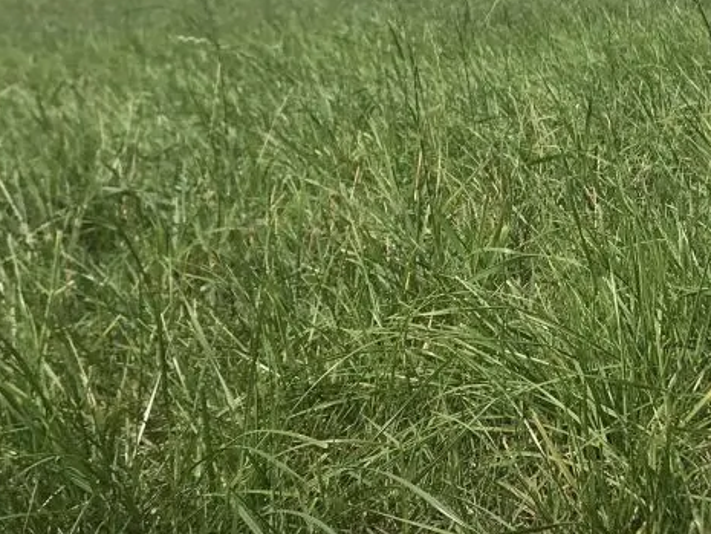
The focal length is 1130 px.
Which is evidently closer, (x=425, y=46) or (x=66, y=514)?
(x=66, y=514)

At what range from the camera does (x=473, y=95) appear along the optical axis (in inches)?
119

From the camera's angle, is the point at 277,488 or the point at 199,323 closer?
the point at 277,488

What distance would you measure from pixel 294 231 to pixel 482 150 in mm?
562

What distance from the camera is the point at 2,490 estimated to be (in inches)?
60.2

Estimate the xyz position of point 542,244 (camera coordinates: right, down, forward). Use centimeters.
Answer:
(35, -4, 207)

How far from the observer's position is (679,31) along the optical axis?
12.8 ft

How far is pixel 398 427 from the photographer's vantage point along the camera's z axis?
1726 mm

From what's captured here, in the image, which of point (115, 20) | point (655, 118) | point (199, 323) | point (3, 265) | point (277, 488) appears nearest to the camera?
point (277, 488)

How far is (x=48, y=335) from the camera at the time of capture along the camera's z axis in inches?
71.7

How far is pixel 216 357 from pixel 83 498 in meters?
0.37

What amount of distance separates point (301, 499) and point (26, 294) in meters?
0.84

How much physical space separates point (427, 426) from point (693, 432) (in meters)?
0.37

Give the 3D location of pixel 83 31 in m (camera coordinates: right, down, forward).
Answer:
(-1.78, -1.56, 7.60)

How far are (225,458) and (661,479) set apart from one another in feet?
1.95

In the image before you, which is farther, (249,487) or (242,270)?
(242,270)

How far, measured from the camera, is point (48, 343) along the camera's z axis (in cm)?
187

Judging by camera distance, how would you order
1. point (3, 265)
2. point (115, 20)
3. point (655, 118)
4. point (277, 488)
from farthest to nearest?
1. point (115, 20)
2. point (655, 118)
3. point (3, 265)
4. point (277, 488)

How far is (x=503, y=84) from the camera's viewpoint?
3159 mm

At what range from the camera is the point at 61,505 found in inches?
60.8

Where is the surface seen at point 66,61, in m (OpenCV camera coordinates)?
(-1.34, -0.97, 5.42)

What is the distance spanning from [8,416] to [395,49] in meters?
2.35

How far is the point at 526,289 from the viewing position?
6.62 ft
